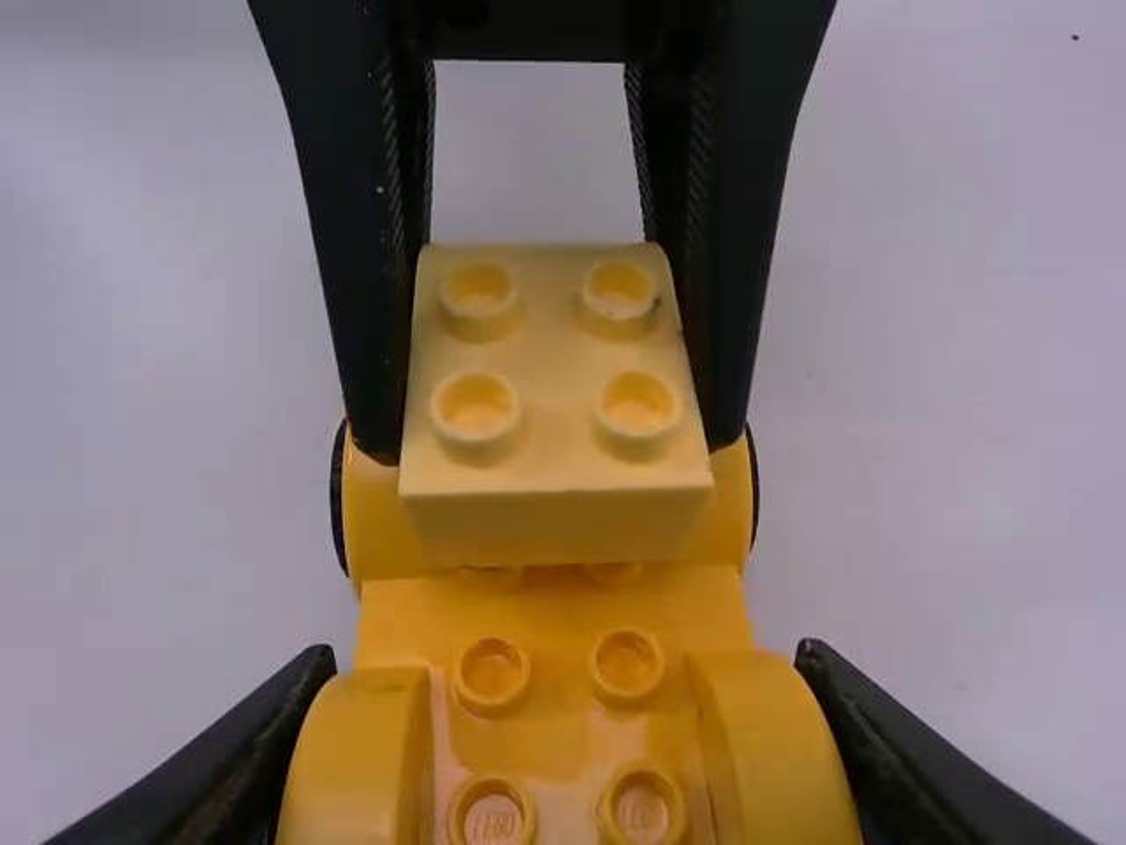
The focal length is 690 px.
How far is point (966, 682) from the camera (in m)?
0.107
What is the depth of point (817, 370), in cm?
14.9
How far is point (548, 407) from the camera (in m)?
0.076
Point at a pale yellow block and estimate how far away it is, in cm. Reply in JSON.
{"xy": [555, 514], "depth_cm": 7.4}
